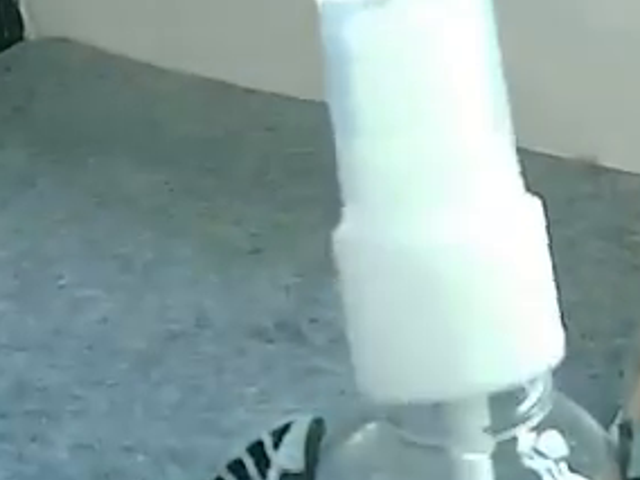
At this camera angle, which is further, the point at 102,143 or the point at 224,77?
the point at 224,77

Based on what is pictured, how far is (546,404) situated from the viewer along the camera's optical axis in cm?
10.1

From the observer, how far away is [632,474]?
108mm

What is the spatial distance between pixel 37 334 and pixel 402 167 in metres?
0.38

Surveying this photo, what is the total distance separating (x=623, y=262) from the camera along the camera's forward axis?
0.44 metres

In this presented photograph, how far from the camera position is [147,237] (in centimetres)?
51.1

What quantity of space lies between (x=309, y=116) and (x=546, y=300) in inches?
20.73

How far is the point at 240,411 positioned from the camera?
38.8cm

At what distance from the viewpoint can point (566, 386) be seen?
1.223 feet

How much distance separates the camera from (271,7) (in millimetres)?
629

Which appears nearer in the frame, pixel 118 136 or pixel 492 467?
pixel 492 467

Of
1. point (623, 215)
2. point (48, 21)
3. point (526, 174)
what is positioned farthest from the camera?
point (48, 21)

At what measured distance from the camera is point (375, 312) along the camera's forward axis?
97 mm

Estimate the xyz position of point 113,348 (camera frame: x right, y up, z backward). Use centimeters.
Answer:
(-8.2, -4.4, -43.3)

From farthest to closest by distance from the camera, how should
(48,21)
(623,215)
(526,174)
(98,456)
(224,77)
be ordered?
(48,21) > (224,77) > (526,174) > (623,215) > (98,456)

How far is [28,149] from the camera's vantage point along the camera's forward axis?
2.023 feet

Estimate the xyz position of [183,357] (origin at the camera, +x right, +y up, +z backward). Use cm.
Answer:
(-5.3, -4.7, -42.2)

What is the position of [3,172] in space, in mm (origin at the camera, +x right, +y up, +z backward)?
(-168, 36, -592)

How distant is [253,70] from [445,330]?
0.58 meters

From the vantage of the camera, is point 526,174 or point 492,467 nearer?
point 492,467

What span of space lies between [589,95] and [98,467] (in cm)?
29.9

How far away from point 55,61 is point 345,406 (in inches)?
17.54
